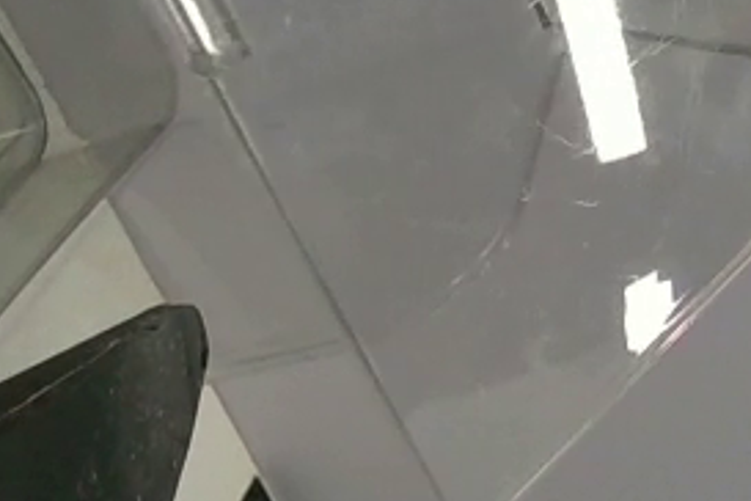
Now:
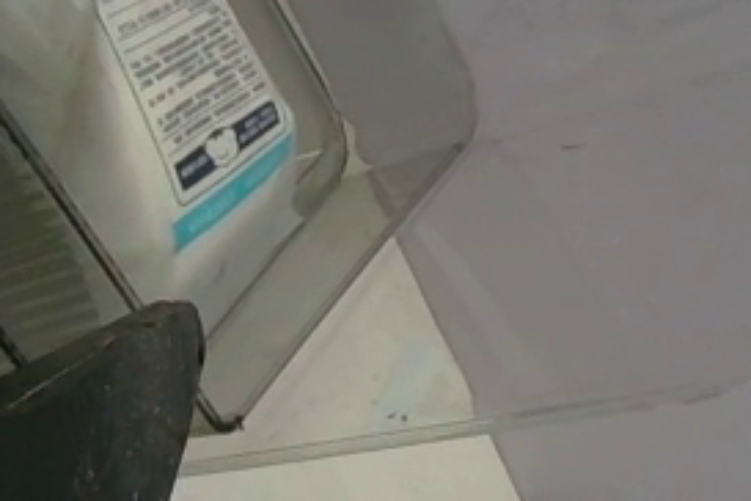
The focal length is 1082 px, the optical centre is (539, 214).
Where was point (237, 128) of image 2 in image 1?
out of view
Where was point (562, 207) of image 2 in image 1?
[250, 181]
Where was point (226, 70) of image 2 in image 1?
out of view
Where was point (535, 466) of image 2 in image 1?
[265, 428]
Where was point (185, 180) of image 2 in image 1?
out of view
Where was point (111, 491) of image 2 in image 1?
on the gripper
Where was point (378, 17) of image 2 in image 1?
out of view
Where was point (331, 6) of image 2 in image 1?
out of view
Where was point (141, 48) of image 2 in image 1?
out of view
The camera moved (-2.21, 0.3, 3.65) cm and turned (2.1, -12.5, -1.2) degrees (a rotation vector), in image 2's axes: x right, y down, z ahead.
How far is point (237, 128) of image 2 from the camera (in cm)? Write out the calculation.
Same point in image 1: out of view, so can't triangulate
Depth by eye ≈ 31.1 cm
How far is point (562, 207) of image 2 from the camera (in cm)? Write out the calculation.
Same point in image 1: (250, 181)
Lens distortion: small
With the camera's turn undone = (250, 181) rotated by (-2.1, 12.5, 1.2) degrees = (493, 218)
Shift in x = 493 - 562 = -69 px
Pixels from centre = 493 - 539 = -46 px
Depth = (focal length · move right - pixels from centre · move ahead) / shift = (1082 · (-2.21) - (-46) · 3.65) / (-69) = (-2391.22 - (-167.9)) / (-69) = -2223.32 / (-69) = 32.2 cm
